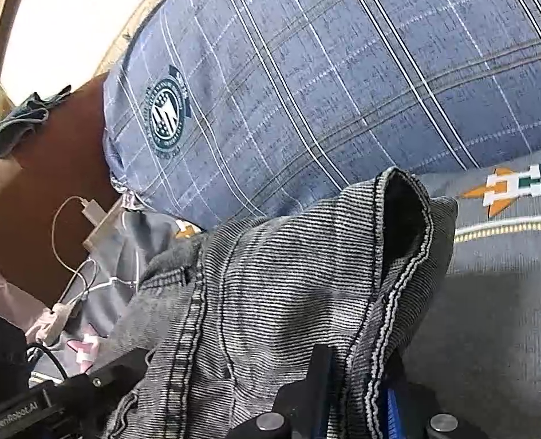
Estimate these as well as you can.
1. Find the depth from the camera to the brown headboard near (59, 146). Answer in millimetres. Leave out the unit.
747
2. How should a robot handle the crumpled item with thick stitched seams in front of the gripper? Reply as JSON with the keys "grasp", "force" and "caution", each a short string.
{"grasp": "pinch a raised fold or seam edge", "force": "gentle but firm", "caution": "avoid catching the bedding underneath"}
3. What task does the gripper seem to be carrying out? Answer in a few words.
Handling or folding a garment
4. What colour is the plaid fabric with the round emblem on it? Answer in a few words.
Blue with white lines
